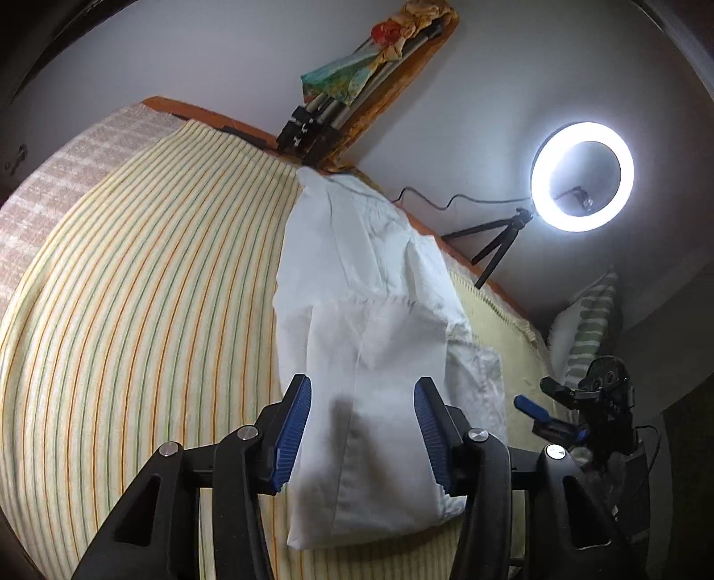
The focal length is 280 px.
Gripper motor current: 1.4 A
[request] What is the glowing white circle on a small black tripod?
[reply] It is a ring light.
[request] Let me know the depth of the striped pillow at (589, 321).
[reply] 28.0 in
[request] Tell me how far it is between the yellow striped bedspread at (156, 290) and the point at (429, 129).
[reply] 17.5 in
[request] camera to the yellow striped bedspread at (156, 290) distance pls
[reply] 5.8 in
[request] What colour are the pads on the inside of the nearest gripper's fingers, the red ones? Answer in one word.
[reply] Blue
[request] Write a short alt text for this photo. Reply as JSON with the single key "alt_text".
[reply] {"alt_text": "Black gripper fingers with blue pads in front of a white garment on a striped bedspread, with a lit ring light behind."}
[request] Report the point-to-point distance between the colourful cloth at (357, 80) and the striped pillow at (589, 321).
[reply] 38.9 in
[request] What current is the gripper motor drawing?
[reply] 1.4 A
